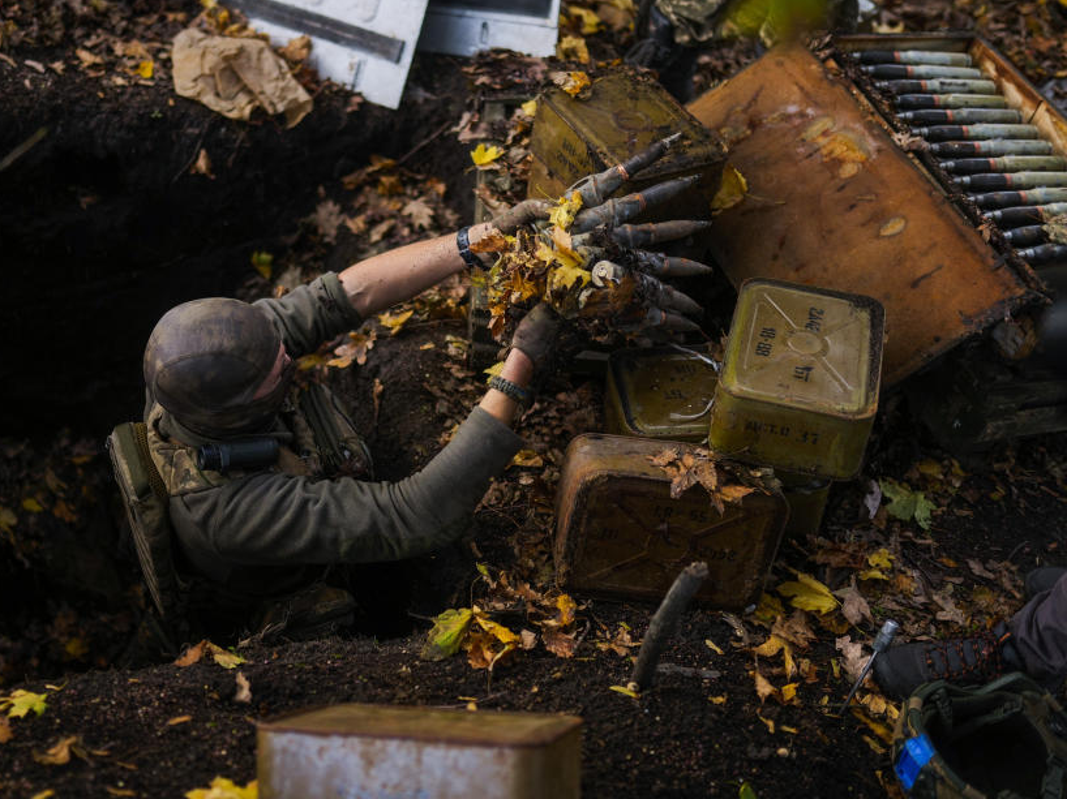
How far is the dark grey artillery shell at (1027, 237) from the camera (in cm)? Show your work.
Edge pixels: (1005, 240), (1046, 232)
Real size ≈ 20.7 cm
Apparent size = √((1046 - 1005)² + (240 - 232)²) = 42 px
Focal length ≈ 930 px
Distance = focal length · real size / apparent size = 930 · 20.7 / 42 = 458.4 cm
